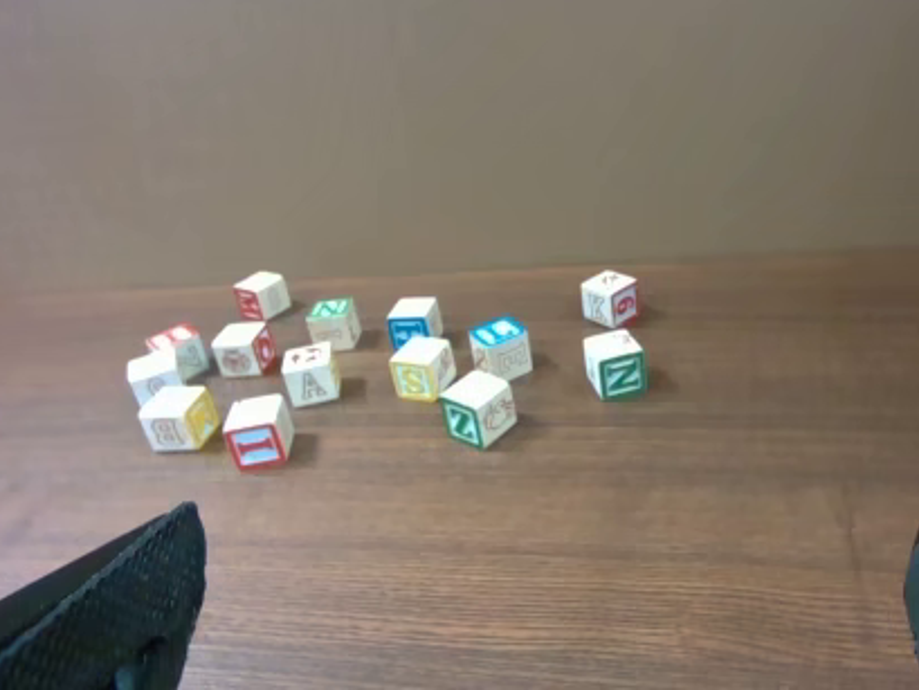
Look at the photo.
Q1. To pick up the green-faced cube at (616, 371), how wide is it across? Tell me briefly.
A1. Around 36 millimeters across.

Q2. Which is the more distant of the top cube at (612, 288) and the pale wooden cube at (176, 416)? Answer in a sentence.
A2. The farther one is the top cube.

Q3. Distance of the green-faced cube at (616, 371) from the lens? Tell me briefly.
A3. Roughly 446 millimeters from the viewpoint.

